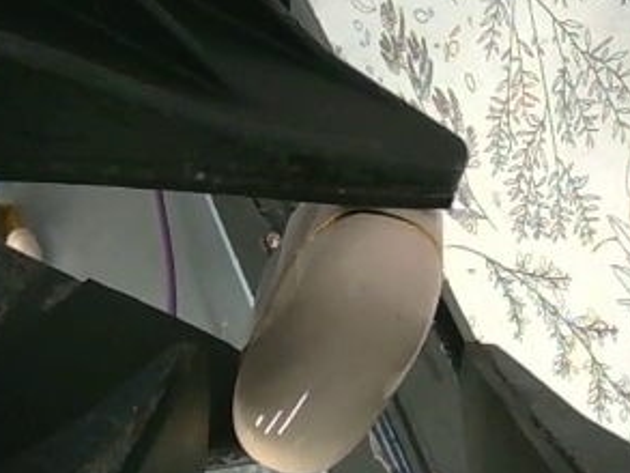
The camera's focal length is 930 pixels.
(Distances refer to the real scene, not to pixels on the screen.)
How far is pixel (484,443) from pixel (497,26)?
258 millimeters
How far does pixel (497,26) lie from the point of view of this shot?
352 millimeters
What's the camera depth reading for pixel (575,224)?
333 millimeters
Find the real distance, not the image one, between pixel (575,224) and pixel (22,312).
219 millimeters
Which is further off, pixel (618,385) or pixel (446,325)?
Pixel (446,325)
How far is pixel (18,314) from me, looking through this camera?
171 millimeters
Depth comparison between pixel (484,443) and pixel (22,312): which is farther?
Pixel (22,312)
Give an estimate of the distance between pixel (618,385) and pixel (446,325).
88 millimeters
